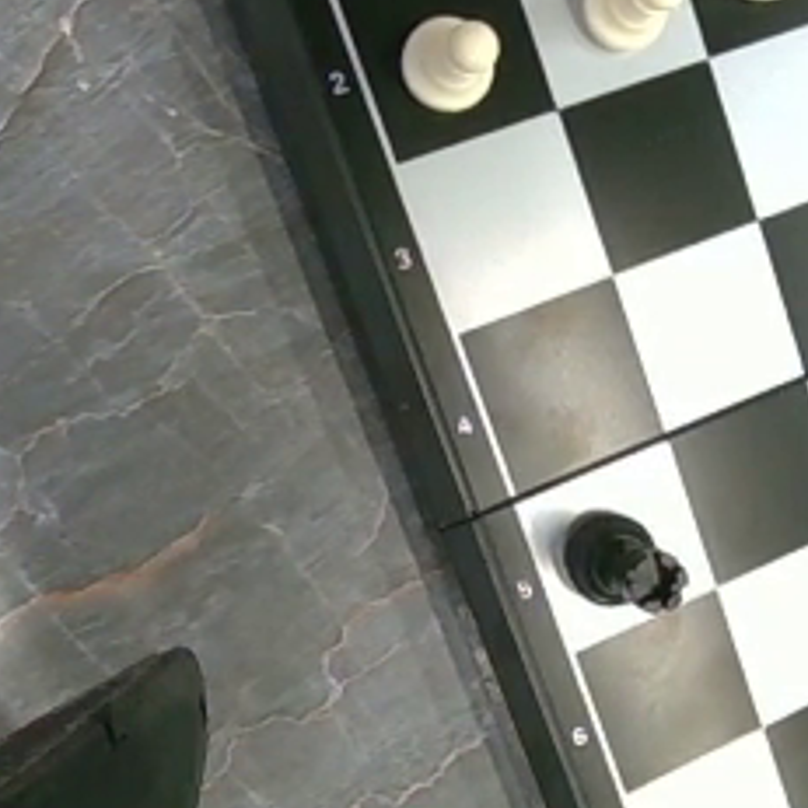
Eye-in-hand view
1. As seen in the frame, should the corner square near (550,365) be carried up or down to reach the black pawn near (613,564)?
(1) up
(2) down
2
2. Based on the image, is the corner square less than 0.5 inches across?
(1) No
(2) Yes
1
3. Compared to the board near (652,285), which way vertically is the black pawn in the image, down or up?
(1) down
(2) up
1
